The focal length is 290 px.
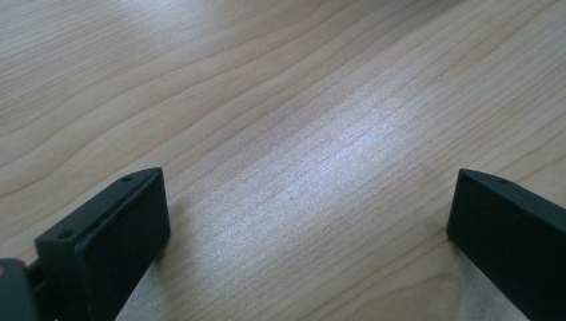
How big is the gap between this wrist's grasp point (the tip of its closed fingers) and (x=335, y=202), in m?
0.01

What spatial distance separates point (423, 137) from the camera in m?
0.12

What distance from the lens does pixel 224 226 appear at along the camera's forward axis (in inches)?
3.97

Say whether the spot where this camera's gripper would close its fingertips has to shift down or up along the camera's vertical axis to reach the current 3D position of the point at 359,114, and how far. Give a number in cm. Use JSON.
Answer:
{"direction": "up", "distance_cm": 2.7}

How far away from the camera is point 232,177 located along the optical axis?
109mm

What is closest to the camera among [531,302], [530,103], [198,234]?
[531,302]

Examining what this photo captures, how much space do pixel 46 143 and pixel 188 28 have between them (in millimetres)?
82

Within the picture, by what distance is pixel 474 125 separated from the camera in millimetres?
118

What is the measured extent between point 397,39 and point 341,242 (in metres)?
0.10

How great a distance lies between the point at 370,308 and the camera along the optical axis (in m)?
0.09

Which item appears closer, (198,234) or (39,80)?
(198,234)

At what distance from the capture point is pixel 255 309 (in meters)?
0.09

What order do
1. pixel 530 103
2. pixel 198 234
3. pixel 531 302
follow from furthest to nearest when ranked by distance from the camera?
pixel 530 103
pixel 198 234
pixel 531 302

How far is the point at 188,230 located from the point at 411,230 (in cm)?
7.7

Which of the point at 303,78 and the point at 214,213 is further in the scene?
the point at 303,78

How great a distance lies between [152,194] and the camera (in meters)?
0.08

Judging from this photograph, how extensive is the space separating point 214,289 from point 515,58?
16.4 cm

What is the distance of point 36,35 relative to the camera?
145 mm

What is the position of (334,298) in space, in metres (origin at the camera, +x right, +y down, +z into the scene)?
(0.016, 0.043, 0.090)

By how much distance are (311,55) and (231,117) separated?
0.05m

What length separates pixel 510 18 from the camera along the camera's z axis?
0.15m

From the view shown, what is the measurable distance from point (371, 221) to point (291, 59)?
0.08 meters

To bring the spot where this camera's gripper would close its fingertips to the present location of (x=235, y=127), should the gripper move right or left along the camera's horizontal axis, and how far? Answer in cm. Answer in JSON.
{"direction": "left", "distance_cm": 2.9}

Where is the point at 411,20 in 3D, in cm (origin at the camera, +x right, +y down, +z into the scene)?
(6.5, -7.1, 14.6)

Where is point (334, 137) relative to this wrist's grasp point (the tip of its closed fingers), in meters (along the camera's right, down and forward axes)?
(0.011, -0.017, 0.003)

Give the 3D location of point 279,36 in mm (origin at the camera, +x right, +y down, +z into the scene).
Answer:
(-2, -61, 142)

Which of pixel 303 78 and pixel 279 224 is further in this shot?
pixel 303 78
